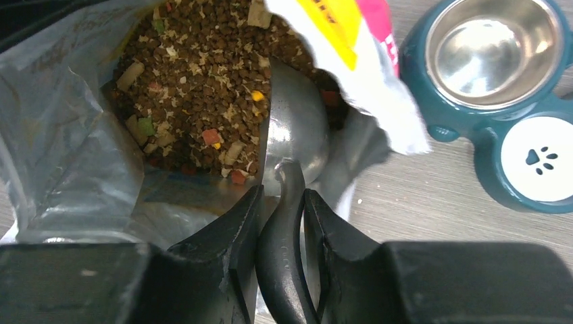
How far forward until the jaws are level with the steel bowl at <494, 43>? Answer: ~0.213 m
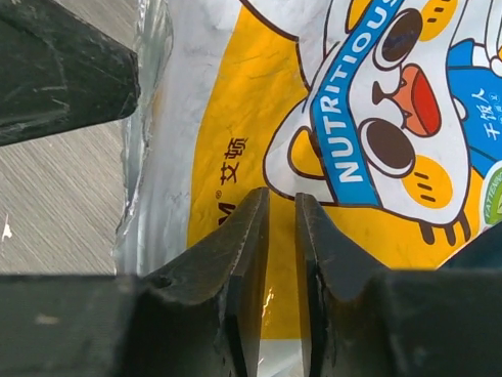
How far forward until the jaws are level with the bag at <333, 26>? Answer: ~0.044 m
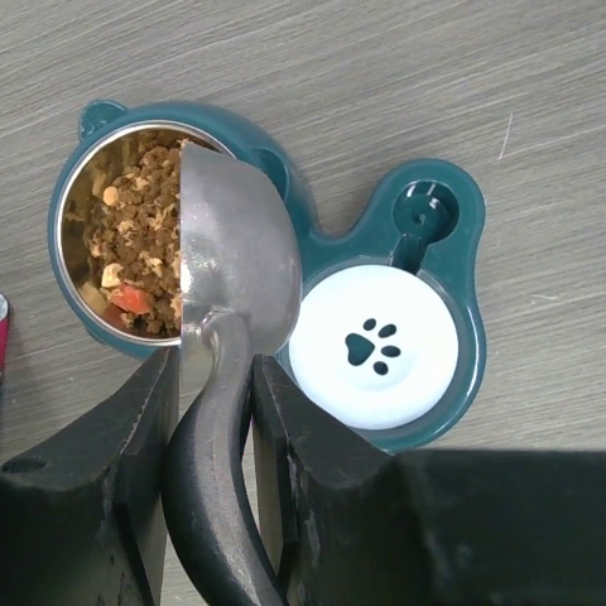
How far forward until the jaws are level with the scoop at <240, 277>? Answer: ~0.028 m
